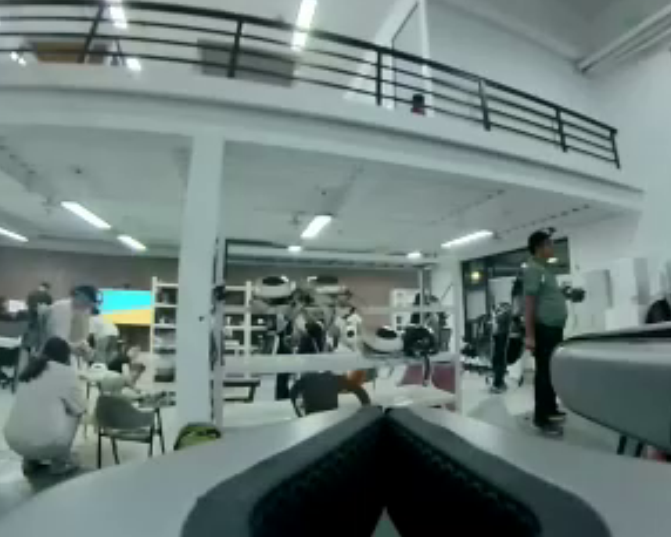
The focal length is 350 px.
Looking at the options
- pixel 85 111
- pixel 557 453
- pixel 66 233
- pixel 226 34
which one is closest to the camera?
pixel 557 453

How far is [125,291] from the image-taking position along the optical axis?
5307mm

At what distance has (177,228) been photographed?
5234mm

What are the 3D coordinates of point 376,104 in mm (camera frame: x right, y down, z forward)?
(334, -1410, 2823)

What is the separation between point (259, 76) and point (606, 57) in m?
4.439

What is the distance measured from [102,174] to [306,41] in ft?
8.154

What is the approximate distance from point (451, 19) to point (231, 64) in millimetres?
2627

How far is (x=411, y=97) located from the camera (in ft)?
10.122

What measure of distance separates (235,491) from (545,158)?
3.951 metres

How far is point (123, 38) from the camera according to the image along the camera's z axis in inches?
92.83

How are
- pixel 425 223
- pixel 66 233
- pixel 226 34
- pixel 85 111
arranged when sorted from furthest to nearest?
pixel 66 233
pixel 425 223
pixel 226 34
pixel 85 111

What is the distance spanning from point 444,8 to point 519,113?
1549 mm

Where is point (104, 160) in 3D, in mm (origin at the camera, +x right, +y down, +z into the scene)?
(-2176, -954, 2961)

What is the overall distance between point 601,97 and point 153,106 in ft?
18.079

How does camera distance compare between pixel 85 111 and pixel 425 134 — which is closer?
pixel 85 111

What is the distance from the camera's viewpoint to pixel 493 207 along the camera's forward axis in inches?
150.05

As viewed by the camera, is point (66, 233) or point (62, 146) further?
point (66, 233)

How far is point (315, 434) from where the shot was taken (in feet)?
0.306

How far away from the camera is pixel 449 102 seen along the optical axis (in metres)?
3.105

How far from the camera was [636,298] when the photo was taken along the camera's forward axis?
3397 millimetres

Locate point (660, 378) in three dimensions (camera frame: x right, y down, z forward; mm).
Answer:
(82, 31, 68)

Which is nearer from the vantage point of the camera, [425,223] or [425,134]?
[425,134]

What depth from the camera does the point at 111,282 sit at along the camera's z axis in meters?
5.269
